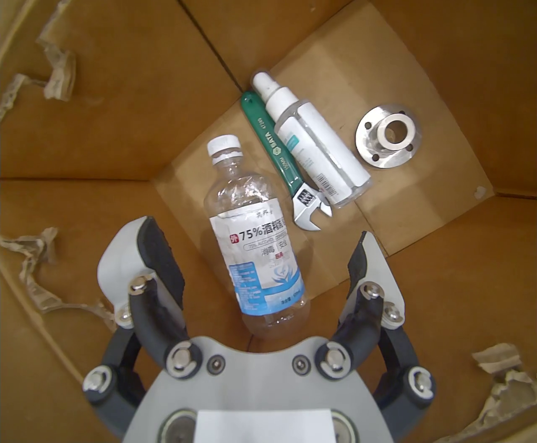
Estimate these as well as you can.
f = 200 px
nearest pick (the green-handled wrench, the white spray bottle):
white spray bottle
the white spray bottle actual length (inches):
5.7
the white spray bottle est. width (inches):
1.5
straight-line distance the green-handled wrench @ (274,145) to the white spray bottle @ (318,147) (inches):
1.9
